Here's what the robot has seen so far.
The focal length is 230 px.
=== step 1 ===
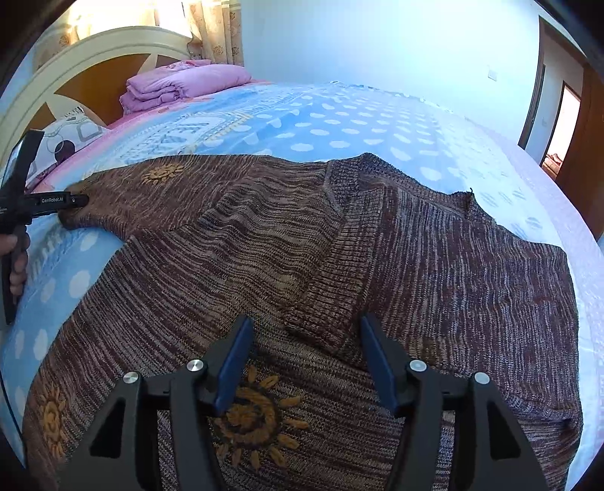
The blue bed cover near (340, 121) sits 374 mm from the camera.
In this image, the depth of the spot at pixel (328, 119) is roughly 382 mm.
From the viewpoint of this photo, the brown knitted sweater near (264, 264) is 145 mm away.
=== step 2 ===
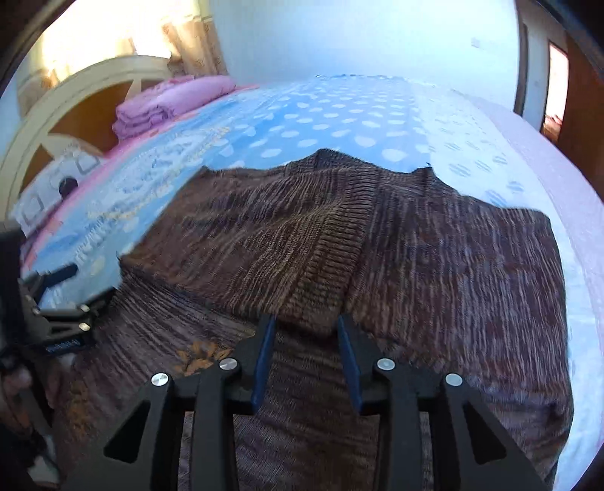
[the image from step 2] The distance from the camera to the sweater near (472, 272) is 128 mm.
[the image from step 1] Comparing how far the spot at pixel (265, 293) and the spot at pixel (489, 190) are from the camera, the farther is the spot at pixel (489, 190).
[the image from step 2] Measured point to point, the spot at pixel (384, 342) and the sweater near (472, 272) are 82 mm apart.
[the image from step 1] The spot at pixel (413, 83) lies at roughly 1324 mm from the camera.
